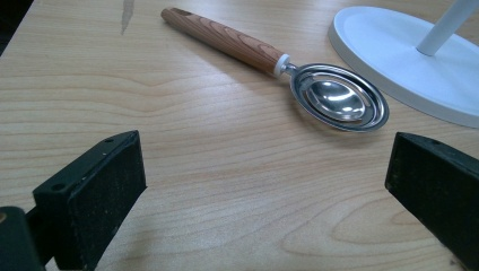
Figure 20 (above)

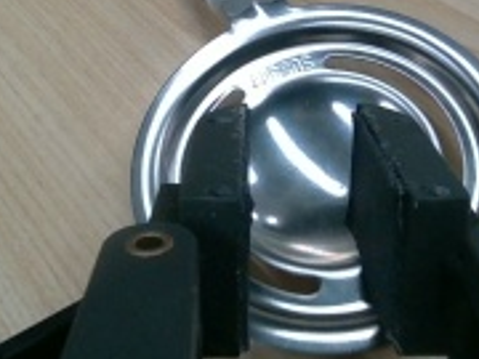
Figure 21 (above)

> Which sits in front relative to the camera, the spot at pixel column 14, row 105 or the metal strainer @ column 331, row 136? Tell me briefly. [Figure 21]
The metal strainer @ column 331, row 136 is the nearer one.
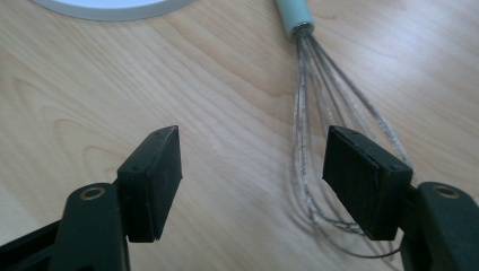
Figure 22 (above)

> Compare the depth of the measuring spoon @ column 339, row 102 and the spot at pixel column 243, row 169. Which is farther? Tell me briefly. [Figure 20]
The measuring spoon @ column 339, row 102, I'd say.
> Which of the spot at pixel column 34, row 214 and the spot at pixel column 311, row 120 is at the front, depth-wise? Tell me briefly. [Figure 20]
The spot at pixel column 34, row 214 sits closer.
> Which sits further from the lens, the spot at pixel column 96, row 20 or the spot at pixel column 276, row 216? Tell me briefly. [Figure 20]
The spot at pixel column 96, row 20, it's more distant.
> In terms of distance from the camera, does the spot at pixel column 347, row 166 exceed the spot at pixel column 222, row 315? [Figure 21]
Yes
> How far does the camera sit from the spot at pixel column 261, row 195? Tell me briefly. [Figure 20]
That's 12.7 cm.
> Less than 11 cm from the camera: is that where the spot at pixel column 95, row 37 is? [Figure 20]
No
